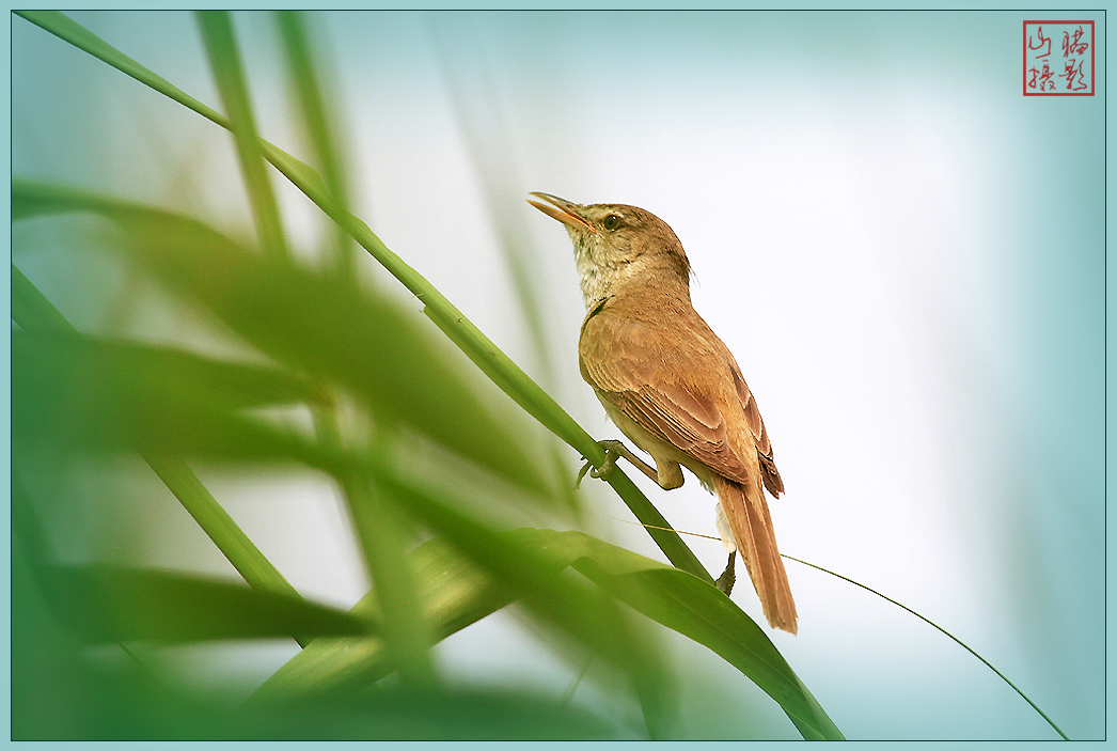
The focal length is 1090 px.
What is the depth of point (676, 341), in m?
0.40
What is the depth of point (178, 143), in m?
0.39
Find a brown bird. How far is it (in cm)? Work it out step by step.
Position in the image: (673, 381)
Edges: (579, 203), (793, 632)
Apparent size = √((793 − 579)² + (632 − 203)²) = 479 px
True size ≈ 17.0 cm
Depth = focal length × true size / apparent size = 1090 × 17.0 / 479 = 38.7 cm
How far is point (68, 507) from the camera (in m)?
0.34
